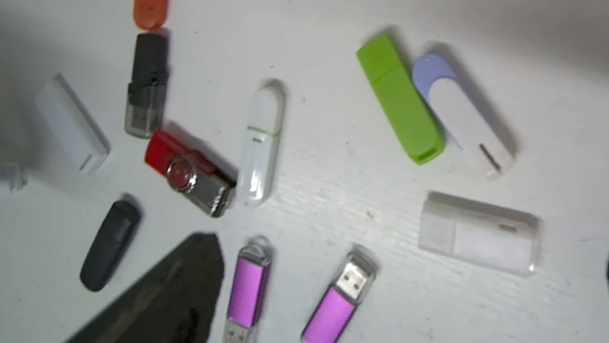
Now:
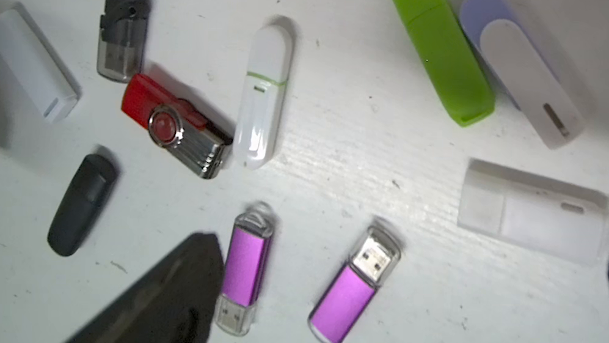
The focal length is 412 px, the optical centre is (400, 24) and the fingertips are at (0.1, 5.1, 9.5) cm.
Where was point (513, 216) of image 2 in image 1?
[462, 237]
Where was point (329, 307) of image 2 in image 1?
[318, 325]
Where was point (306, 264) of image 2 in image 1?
[299, 288]
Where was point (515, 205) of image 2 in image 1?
[463, 228]
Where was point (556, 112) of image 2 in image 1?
[489, 150]
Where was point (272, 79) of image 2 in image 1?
[268, 131]
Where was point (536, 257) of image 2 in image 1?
[485, 272]
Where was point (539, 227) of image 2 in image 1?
[483, 246]
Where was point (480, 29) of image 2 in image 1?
[428, 85]
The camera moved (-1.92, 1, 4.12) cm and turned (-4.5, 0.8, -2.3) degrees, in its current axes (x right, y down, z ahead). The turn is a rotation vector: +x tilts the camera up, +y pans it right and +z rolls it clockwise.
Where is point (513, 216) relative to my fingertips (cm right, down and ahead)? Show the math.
Match in image 1: (462, 237)
Lens distortion: small
Corrected for the turn = (462, 237) rotated by (4.5, -0.8, 2.3) degrees = (446, 199)
Disparity in x = 446 - 513 = -67 px
Pixels from centre = 446 - 400 = 46 px
Depth = (focal length × move right - pixels from centre × move ahead) / disparity = (412 × (-1.92) - 46 × 4.12) / (-67) = (-791.04 - 189.52) / (-67) = -980.56 / (-67) = 14.6 cm
Right of the camera ≈ 4.0 cm
Down from the camera ≈ 6.4 cm
Offset = (right, down, depth) - fingertips = (4.0, 6.4, 14.6) - (0.1, 5.1, 9.5) = (3.9, 1.3, 5.1) cm
Between the fingers? no
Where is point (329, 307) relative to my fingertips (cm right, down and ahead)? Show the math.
Match in image 1: (318, 325)
Lens distortion: small, but non-square pixels can throw off triangulation
Depth by eye ≈ 16.8 cm
Right of the camera ≈ -2.9 cm
Down from the camera ≈ 10.8 cm
Offset = (right, down, depth) - fingertips = (-2.9, 10.8, 16.8) - (0.1, 5.1, 9.5) = (-3.0, 5.7, 7.3) cm
Between the fingers? no
